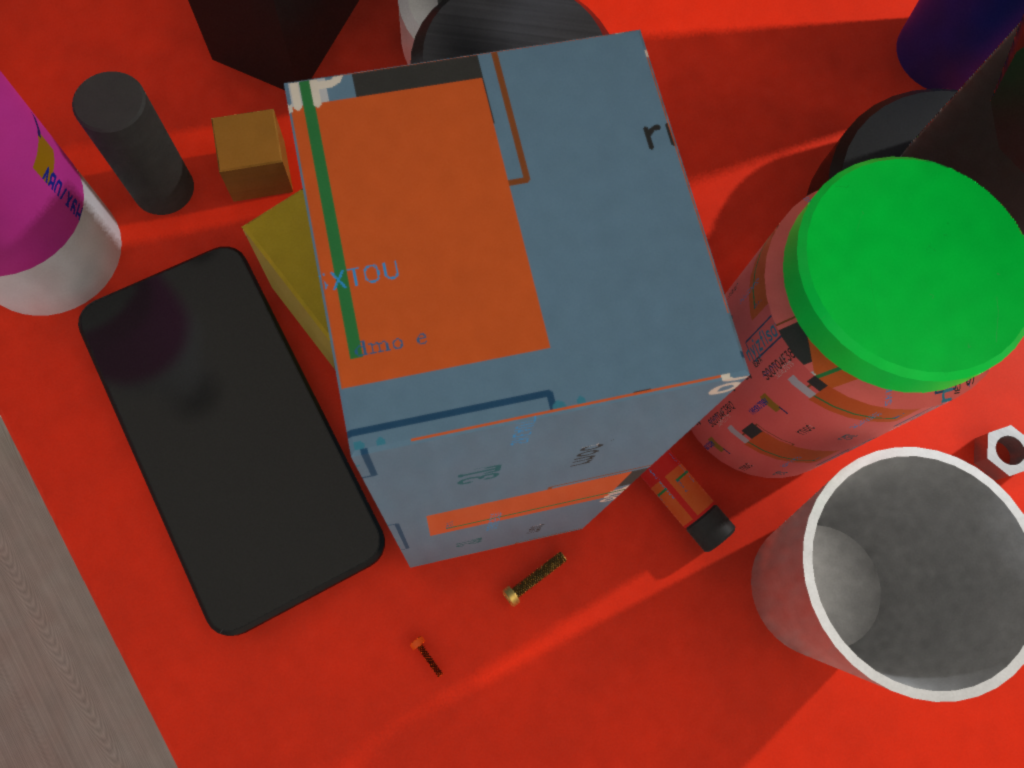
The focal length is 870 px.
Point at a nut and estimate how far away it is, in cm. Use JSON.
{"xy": [990, 456], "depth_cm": 36.0}
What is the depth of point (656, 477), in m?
0.345
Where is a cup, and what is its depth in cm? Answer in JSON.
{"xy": [901, 576], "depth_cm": 33.5}
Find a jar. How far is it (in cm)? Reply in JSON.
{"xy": [867, 314], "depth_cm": 23.9}
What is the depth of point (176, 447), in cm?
34.1
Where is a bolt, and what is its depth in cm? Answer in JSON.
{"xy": [533, 579], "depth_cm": 33.8}
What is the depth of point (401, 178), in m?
0.158
